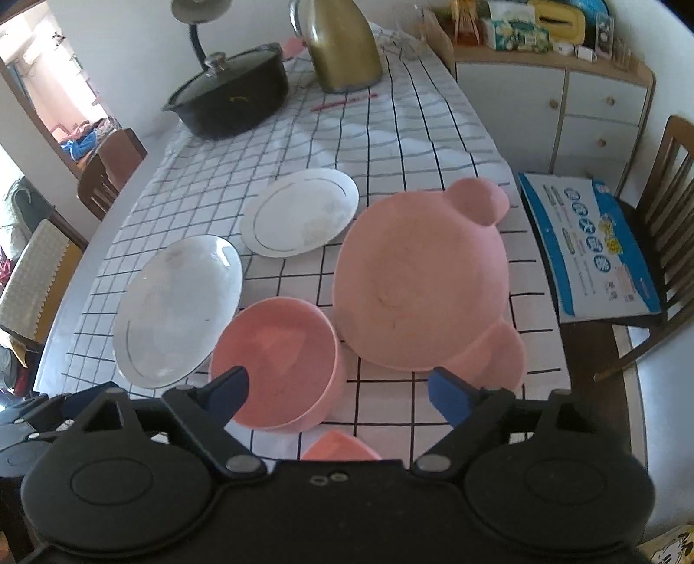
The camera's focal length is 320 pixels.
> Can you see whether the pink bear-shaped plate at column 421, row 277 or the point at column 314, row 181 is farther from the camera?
point at column 314, row 181
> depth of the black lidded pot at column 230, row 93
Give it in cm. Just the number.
49.6
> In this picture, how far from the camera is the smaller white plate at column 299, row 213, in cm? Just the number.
40.5
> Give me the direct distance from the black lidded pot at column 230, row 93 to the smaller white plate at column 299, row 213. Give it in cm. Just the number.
32.7
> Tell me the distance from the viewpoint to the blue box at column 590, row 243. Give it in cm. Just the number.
58.1
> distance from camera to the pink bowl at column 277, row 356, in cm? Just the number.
30.1
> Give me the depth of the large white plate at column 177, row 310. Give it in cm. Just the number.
37.1
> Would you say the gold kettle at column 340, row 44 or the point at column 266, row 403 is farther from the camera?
gold kettle at column 340, row 44
